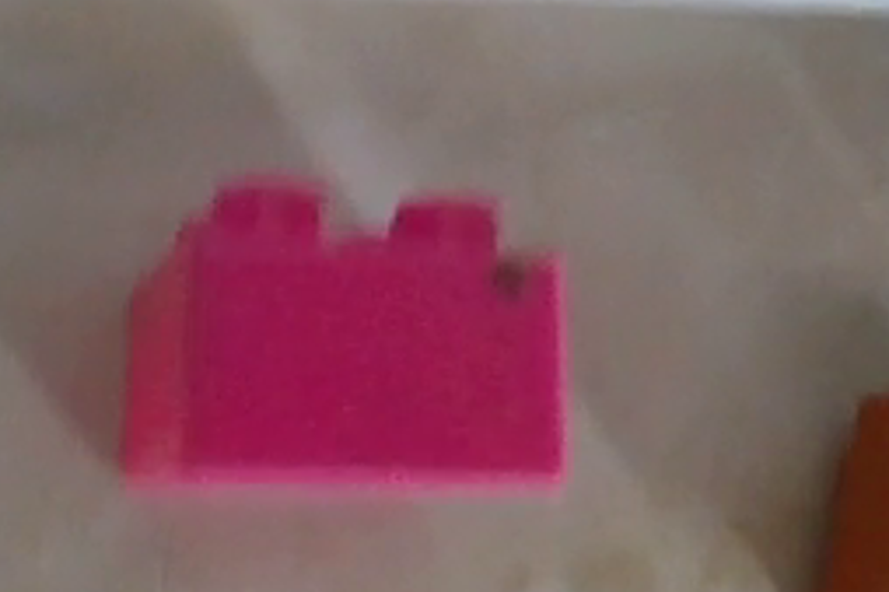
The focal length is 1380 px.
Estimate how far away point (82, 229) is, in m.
0.13
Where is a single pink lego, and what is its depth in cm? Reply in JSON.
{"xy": [344, 345], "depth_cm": 10.7}
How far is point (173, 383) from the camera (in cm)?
10.8
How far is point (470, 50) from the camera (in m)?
0.15
